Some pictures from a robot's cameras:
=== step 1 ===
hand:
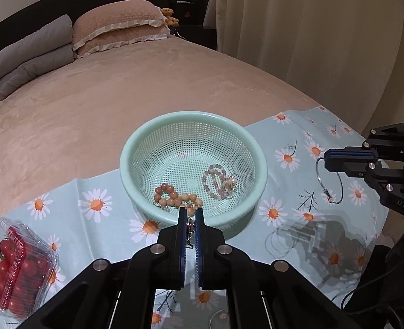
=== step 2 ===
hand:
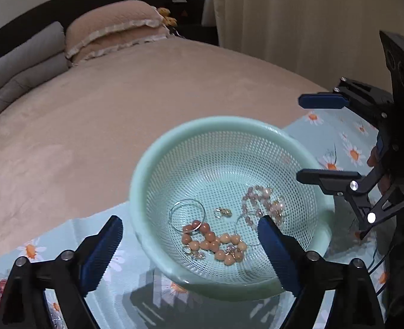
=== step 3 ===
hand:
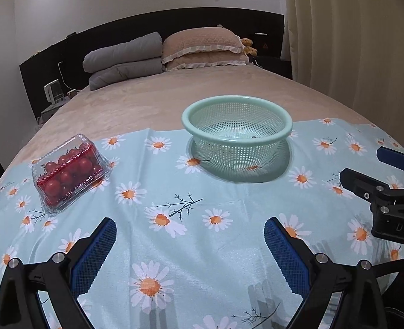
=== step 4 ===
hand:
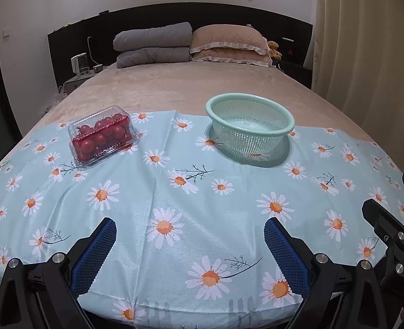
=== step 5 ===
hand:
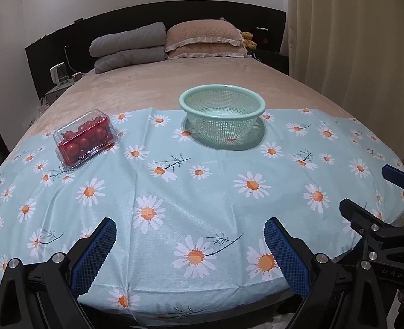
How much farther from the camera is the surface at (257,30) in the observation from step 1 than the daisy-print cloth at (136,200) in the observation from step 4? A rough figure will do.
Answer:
0.81m
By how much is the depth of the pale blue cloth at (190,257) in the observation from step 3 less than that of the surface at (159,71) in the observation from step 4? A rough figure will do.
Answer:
0.81m
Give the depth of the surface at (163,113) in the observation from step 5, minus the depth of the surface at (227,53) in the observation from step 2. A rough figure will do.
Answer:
-0.23m
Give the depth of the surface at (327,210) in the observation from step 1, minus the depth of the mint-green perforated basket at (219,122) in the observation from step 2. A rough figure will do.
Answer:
0.06m
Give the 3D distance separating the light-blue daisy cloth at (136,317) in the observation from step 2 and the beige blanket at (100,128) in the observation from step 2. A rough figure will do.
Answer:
0.34m
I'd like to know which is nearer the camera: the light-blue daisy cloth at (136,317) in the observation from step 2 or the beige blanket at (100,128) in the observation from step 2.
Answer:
the light-blue daisy cloth
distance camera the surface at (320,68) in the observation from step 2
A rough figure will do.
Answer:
0.86m
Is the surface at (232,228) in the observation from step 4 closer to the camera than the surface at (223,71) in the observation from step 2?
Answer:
yes
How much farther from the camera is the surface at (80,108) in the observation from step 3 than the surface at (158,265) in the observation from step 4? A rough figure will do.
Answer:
0.56m
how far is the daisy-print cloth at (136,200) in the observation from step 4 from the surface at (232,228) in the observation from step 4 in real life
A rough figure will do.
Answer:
0.16m
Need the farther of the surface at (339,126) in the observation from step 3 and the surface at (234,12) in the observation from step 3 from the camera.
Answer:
the surface at (234,12) in the observation from step 3
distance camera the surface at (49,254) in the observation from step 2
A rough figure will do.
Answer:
0.16m
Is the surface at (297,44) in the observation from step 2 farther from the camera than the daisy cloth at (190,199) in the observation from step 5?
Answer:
yes
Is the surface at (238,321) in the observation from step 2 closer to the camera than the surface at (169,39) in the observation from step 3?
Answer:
yes
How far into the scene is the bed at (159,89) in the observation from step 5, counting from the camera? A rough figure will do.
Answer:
0.69m
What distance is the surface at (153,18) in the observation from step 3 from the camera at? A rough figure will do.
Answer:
1.26m
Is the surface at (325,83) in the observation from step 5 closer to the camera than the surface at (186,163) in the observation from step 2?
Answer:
no
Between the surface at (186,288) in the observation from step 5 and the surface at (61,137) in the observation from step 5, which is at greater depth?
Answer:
the surface at (61,137) in the observation from step 5
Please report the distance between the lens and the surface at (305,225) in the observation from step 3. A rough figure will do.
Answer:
0.22m
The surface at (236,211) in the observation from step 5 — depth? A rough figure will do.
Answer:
0.28m
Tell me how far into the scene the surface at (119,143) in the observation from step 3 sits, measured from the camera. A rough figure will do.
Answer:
0.40m
